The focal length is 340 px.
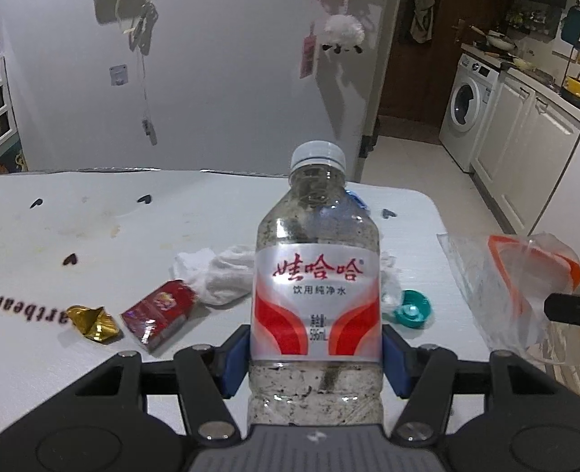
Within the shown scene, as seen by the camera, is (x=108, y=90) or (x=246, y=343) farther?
(x=108, y=90)

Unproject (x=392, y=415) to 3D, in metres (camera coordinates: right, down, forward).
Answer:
(0.104, 0.186, 0.304)

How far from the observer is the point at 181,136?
2.899 ft

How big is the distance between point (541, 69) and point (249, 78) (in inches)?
93.96

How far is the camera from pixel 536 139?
140.9cm

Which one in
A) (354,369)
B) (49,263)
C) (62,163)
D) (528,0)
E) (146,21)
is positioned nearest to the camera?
(354,369)

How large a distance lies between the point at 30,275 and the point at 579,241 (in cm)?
177.8

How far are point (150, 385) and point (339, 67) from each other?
31.74 inches

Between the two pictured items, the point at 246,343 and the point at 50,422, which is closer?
the point at 50,422

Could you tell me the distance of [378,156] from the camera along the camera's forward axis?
2327 mm

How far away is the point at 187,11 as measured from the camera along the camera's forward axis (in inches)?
25.73

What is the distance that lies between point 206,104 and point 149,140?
8.31 inches

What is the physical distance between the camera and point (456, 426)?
11.29 inches

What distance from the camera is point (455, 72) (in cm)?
249.6

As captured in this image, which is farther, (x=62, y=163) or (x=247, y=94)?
(x=62, y=163)

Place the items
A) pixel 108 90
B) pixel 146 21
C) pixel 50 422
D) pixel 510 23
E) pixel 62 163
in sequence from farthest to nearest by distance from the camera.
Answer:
pixel 510 23, pixel 62 163, pixel 108 90, pixel 146 21, pixel 50 422

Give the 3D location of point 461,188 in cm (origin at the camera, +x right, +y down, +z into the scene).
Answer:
(116.7, -33.6, 209.2)

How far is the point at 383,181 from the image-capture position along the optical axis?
2067 mm

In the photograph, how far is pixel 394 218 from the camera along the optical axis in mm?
554

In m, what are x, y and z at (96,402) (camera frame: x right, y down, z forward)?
(-0.046, 0.038, 0.063)

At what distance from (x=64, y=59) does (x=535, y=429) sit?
1117 mm

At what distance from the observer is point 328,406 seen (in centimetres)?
10.7

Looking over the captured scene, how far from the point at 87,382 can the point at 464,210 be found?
216.9 centimetres
